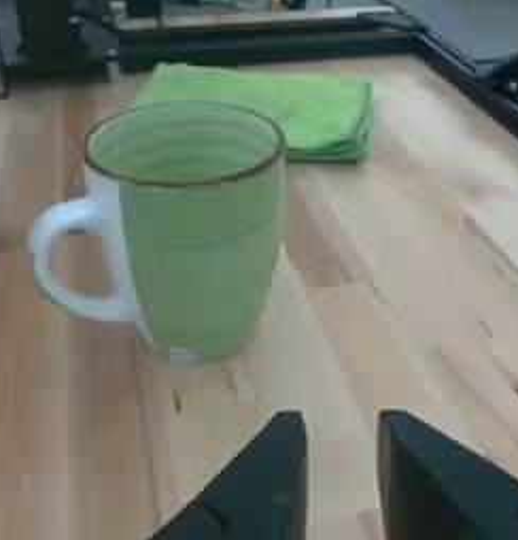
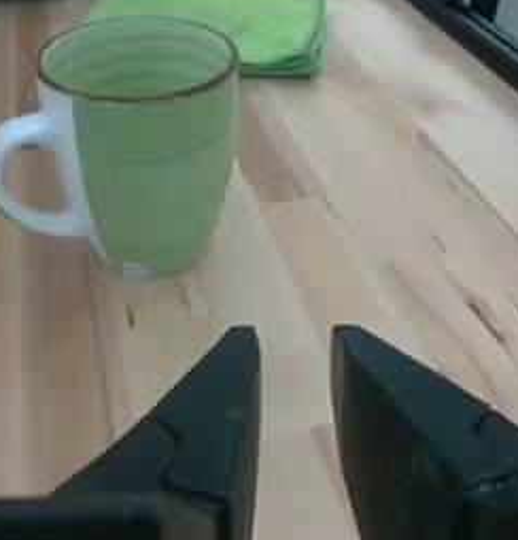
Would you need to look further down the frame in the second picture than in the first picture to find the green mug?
no

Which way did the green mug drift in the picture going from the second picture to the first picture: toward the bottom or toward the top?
toward the bottom

